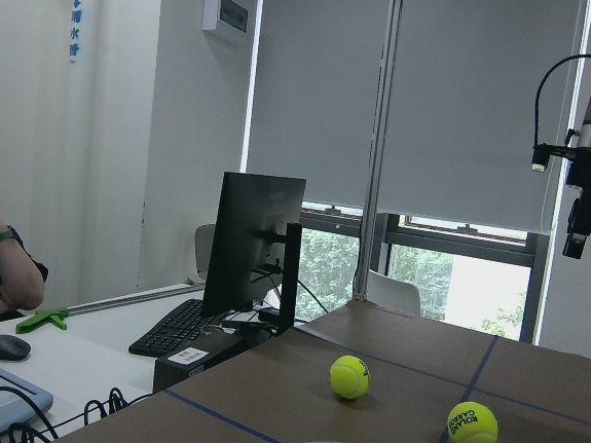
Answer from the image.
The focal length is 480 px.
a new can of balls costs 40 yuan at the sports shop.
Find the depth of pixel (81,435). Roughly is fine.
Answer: Along the camera's viewing axis, pixel (81,435) is 0.6 m out.
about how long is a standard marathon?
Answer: a marathon is about 42.2 kilometers long.
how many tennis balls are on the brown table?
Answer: there are two tennis balls on the table.
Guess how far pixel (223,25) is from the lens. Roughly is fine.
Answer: Pixel (223,25) has a depth from the camera of 2.6 m.
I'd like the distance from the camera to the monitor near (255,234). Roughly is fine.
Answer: The picture puts the monitor near (255,234) at a depth of 1.2 m.
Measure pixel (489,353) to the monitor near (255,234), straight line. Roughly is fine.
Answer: Pixel (489,353) and the monitor near (255,234) are 0.6 m apart.
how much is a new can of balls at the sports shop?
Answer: a new can of balls costs 40 yuan.
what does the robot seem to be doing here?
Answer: probably handling things on the table
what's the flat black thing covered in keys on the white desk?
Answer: a computer keyboard
